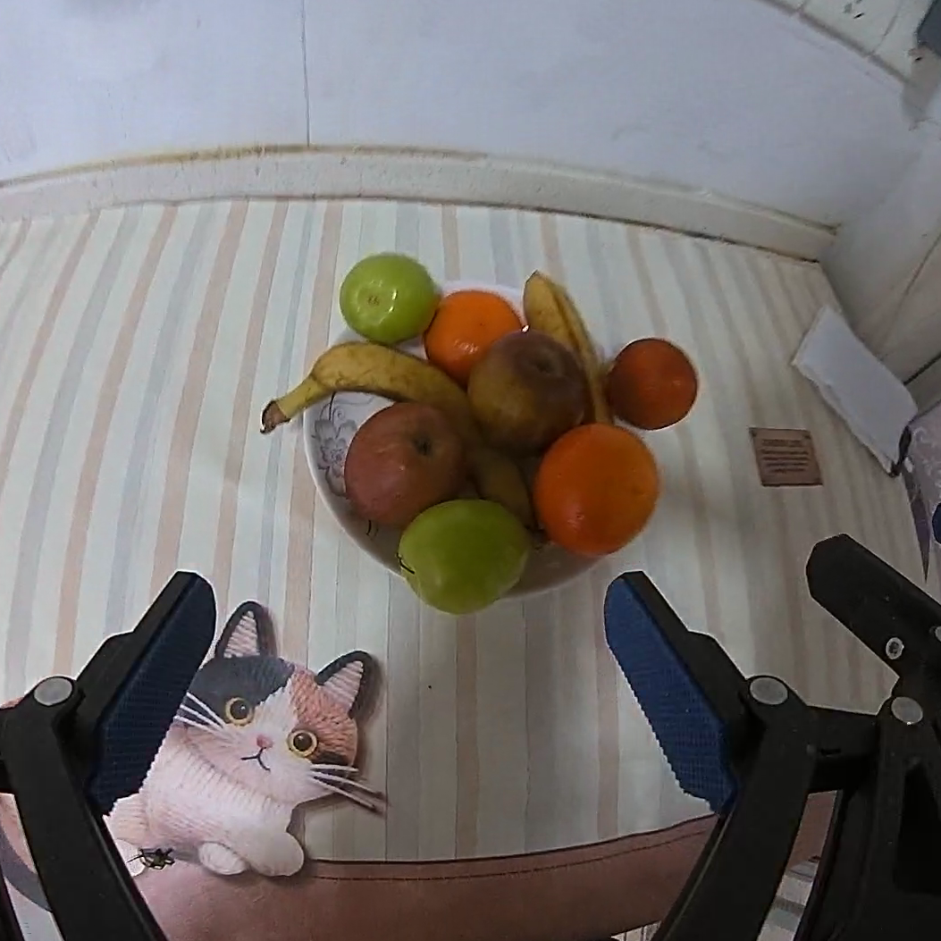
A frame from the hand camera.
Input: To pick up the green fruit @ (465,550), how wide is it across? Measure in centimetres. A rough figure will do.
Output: 6
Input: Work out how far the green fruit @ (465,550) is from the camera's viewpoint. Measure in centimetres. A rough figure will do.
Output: 23
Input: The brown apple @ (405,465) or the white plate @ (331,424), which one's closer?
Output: brown apple
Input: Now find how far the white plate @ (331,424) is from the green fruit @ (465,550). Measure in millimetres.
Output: 120
